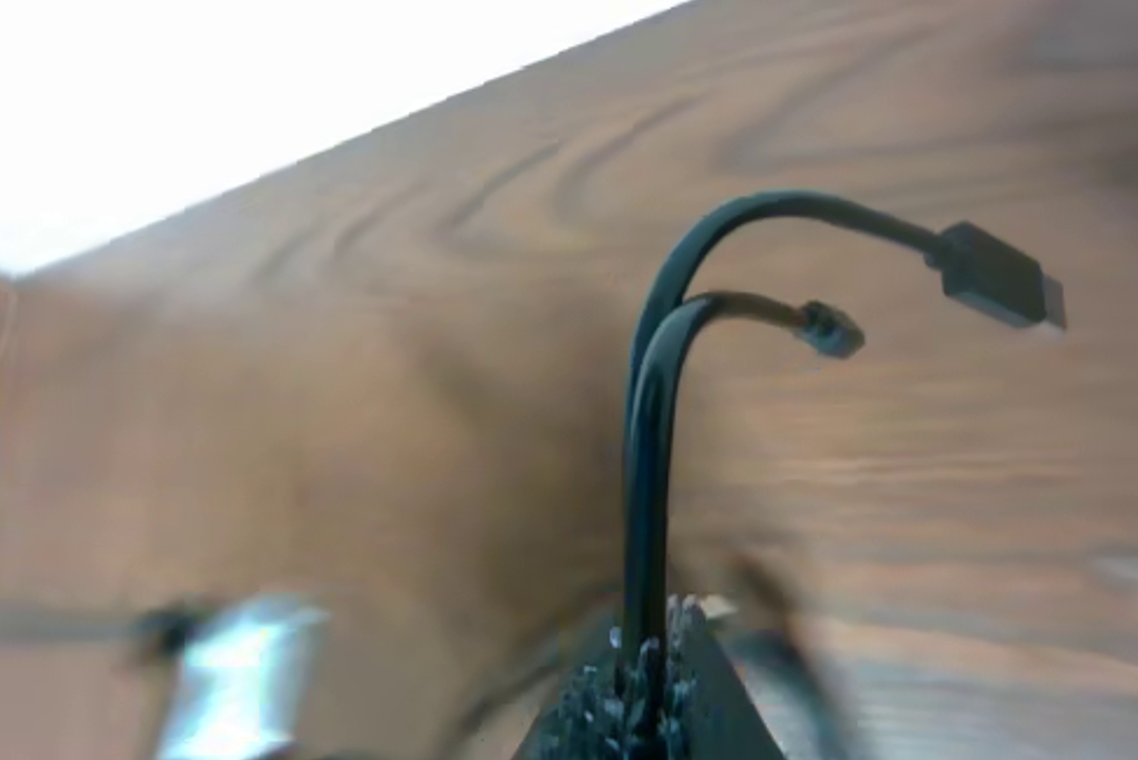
the plug at pixel column 994, row 281 real width:
1.1in
